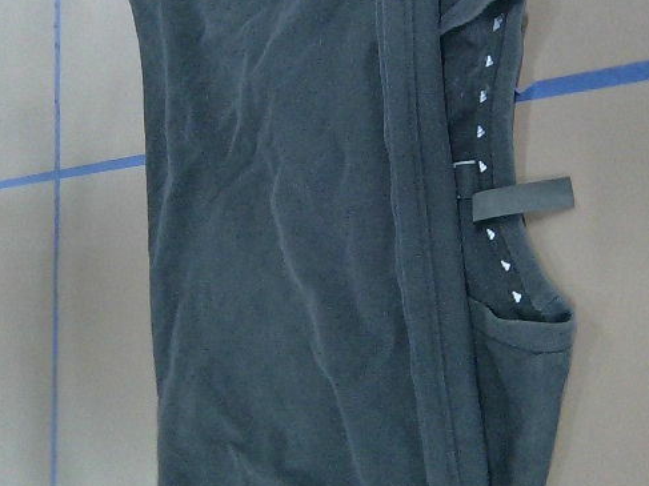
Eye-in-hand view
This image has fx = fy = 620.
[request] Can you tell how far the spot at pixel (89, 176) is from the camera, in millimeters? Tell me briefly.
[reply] Looking through the camera, the spot at pixel (89, 176) is about 639 mm away.
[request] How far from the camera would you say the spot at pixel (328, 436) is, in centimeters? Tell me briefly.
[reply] From where the picture was taken, the spot at pixel (328, 436) is about 42.1 cm away.
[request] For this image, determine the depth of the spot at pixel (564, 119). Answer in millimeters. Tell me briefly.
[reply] From the lens, the spot at pixel (564, 119) is about 319 mm away.
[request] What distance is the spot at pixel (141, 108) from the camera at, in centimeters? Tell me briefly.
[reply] The spot at pixel (141, 108) lies at roughly 58.0 cm from the camera.
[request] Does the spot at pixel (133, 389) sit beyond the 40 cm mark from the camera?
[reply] yes
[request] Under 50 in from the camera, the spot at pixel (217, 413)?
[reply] yes
